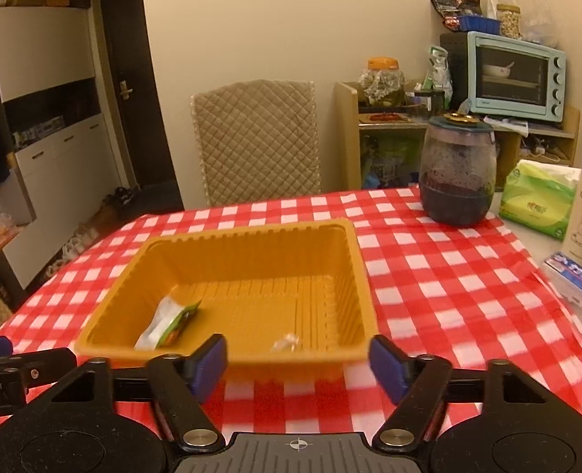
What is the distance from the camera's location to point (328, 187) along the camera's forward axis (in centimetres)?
142.4

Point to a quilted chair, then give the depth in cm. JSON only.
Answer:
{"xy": [256, 141], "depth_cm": 113.9}

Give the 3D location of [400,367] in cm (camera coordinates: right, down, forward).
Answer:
(3.4, 4.0, 9.4)

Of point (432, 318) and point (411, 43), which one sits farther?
point (411, 43)

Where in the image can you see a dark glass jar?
(457, 170)

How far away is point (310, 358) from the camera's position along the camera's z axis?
0.753ft

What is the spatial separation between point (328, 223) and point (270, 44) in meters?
1.07

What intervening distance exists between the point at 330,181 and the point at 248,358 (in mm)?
1244

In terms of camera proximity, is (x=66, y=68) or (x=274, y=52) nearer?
(x=274, y=52)

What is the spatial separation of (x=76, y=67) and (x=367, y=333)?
10.305ft

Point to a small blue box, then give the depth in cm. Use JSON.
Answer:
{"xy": [572, 275], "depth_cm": 30.8}

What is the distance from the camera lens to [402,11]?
3.505ft

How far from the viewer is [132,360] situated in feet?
0.80

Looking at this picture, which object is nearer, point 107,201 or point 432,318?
point 432,318

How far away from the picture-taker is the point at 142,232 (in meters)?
0.59

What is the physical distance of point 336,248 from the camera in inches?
15.57

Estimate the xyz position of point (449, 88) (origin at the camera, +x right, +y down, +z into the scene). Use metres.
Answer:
(0.579, -0.557, 1.053)

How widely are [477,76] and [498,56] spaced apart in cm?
13.4

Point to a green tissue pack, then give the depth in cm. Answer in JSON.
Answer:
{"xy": [539, 199], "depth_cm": 44.2}

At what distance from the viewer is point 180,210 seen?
2.61 m

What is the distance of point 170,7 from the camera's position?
42.49 inches
